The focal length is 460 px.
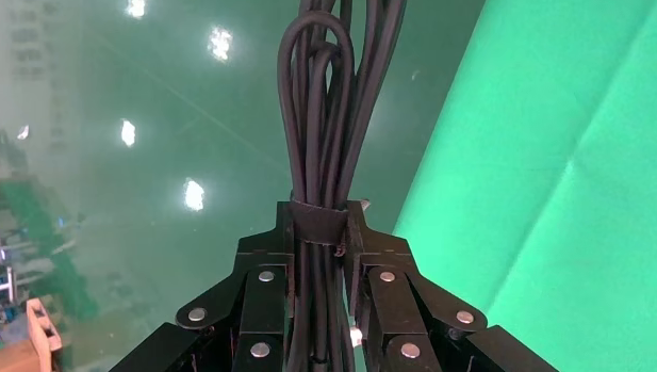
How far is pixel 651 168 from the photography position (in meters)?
0.339

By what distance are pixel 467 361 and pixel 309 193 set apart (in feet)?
0.242

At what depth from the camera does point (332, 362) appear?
0.151 meters

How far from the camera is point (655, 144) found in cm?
33.5

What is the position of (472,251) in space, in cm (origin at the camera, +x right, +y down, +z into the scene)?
(13.2, 6.1, 43.7)

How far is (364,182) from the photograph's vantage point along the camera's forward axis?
50.2 centimetres

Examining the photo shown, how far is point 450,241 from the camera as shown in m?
0.449

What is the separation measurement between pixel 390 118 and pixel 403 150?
0.034 metres

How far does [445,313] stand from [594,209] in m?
0.310

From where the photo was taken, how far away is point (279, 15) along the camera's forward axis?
1.764ft

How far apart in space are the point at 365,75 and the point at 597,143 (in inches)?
11.08

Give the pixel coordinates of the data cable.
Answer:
[327,150]

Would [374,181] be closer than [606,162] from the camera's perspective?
No

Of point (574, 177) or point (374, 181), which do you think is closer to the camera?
point (574, 177)

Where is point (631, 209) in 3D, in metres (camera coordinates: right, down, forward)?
(0.219, 0.018, 0.350)

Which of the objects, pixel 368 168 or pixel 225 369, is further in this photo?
pixel 368 168

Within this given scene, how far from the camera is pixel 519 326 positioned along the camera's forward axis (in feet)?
1.376

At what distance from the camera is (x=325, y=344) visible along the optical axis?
0.151 metres
